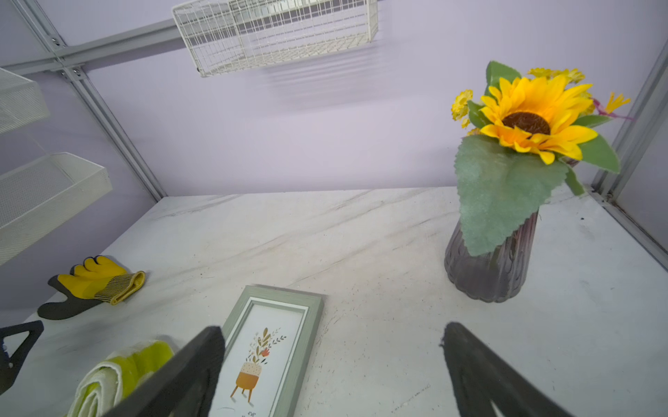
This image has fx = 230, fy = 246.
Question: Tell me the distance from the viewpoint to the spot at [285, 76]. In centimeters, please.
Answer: 51.2 centimeters.

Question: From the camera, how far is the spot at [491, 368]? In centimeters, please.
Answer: 6.9 centimeters.

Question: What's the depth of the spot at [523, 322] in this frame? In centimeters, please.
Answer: 31.8 centimeters.

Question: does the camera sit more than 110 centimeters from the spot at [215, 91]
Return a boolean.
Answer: False

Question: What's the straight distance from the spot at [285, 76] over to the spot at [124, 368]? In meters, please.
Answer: 0.535 meters.

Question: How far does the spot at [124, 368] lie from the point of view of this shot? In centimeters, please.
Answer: 30.9 centimeters.

